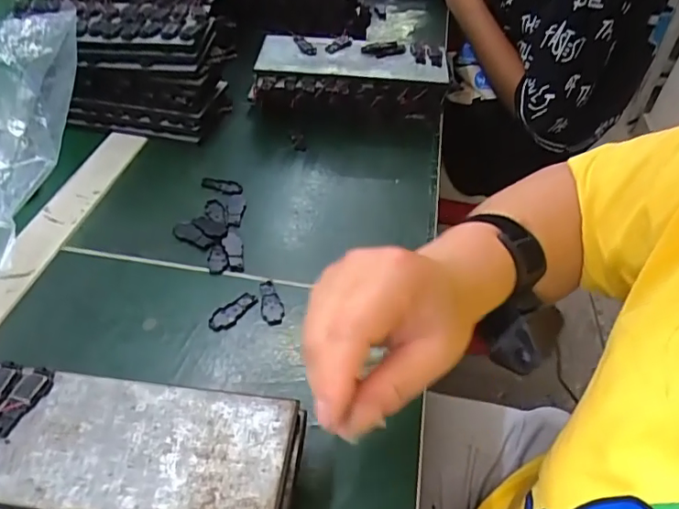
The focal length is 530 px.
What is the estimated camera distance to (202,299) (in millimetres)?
390

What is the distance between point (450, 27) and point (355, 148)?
386mm

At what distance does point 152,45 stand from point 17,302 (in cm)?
27.3

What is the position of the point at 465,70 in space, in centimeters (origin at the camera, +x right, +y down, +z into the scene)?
(20.5, -30.1, 86.4)

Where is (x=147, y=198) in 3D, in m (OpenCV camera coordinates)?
(-0.174, -0.051, 0.480)

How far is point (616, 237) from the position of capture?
330 mm

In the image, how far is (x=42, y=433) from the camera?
265 millimetres

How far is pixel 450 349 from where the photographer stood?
245 millimetres

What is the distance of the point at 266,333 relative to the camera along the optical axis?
370 millimetres

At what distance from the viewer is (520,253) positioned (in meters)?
0.319

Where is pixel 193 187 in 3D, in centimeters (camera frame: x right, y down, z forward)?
(-13.7, -6.3, 49.7)

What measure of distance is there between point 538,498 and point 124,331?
285mm

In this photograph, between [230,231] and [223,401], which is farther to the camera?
[230,231]

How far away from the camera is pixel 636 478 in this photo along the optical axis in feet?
0.780

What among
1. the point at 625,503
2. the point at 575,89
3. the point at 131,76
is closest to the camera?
the point at 625,503

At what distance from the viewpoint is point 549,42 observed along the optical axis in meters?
0.702

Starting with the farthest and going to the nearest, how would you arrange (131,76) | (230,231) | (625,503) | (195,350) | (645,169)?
(131,76) > (230,231) > (195,350) > (645,169) > (625,503)

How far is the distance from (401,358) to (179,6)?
1.592 feet

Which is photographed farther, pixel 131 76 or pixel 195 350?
pixel 131 76

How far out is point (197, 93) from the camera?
528 mm

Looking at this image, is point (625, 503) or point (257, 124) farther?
point (257, 124)

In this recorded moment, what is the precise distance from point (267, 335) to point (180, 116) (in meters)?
0.281

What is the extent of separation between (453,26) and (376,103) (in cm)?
36.7
